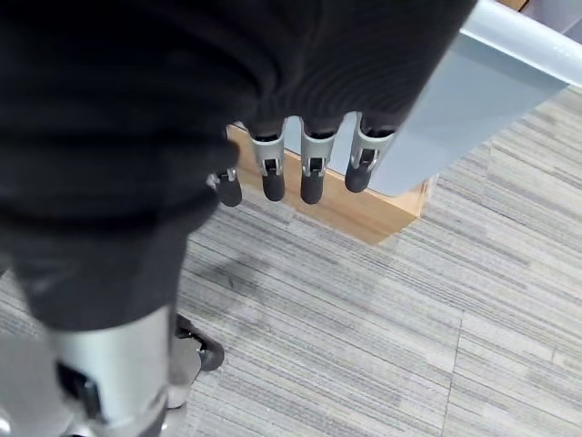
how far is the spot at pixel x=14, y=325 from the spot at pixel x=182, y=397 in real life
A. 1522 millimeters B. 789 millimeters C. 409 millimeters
C.
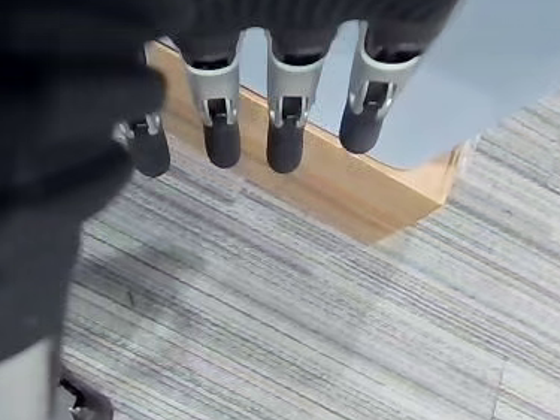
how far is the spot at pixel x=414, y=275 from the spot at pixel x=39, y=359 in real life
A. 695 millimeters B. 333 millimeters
A.
